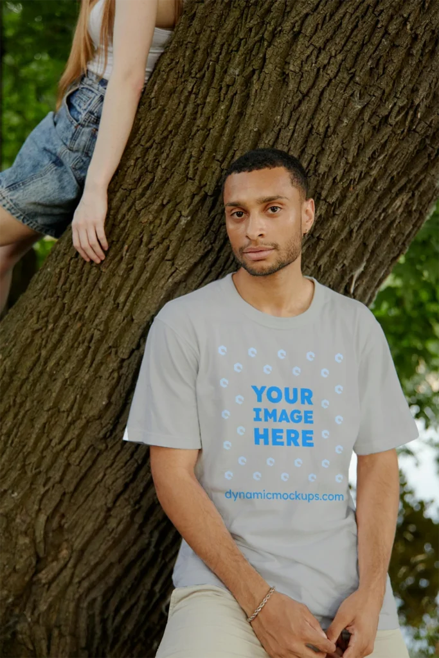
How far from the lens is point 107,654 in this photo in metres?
2.90

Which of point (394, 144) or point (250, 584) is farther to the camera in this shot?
point (394, 144)

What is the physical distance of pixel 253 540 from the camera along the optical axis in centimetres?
236

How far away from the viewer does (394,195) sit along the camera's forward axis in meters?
2.90

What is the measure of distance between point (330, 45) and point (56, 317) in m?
1.52

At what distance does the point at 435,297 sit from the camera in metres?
5.41

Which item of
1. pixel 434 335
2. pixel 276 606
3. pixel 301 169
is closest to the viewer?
pixel 276 606

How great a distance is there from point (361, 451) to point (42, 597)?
139 cm

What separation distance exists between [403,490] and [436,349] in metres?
2.23

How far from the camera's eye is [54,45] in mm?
5945

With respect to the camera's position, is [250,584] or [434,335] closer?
[250,584]

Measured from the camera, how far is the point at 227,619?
2252 mm

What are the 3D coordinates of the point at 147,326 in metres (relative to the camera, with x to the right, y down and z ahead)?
(-0.28, -0.01, 2.73)

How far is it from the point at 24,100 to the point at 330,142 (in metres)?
6.71

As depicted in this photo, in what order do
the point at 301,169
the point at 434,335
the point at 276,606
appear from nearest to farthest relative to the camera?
1. the point at 276,606
2. the point at 301,169
3. the point at 434,335

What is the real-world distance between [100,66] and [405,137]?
1273 millimetres

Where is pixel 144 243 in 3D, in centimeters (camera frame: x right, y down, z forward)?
(-30, -34, 276)

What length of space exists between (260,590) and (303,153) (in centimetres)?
165

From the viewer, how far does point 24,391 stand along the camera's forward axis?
280 cm

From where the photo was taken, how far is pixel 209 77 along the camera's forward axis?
276 cm

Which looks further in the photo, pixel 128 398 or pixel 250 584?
pixel 128 398

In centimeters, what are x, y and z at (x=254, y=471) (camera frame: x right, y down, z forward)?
(12, 50, 240)

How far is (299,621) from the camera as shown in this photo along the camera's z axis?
86.0 inches
